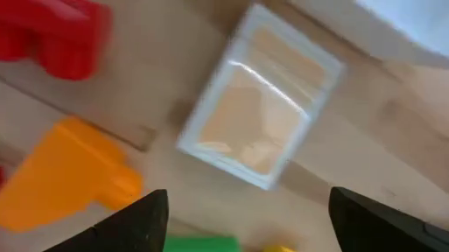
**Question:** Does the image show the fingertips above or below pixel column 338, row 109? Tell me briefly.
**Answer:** In the image, the fingertips are below pixel column 338, row 109.

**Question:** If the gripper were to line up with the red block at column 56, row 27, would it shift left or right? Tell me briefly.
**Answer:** The answer is left.

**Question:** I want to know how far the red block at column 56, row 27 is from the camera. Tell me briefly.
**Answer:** Roughly 12.6 centimetres from the viewpoint.

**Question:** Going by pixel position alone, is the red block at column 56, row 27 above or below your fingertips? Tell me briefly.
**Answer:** In the picture, the red block at column 56, row 27 is above the fingertips.

